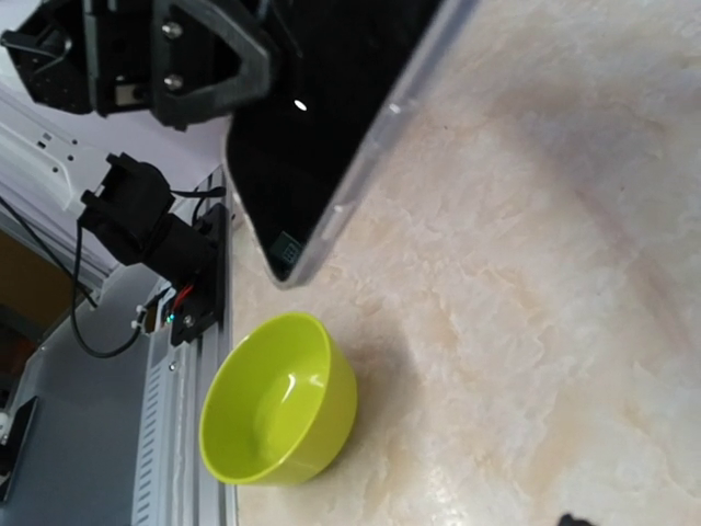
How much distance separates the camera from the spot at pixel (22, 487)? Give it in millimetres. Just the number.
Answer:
626
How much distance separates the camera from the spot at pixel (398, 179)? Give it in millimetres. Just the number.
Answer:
456
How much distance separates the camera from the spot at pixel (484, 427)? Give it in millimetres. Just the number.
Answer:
275
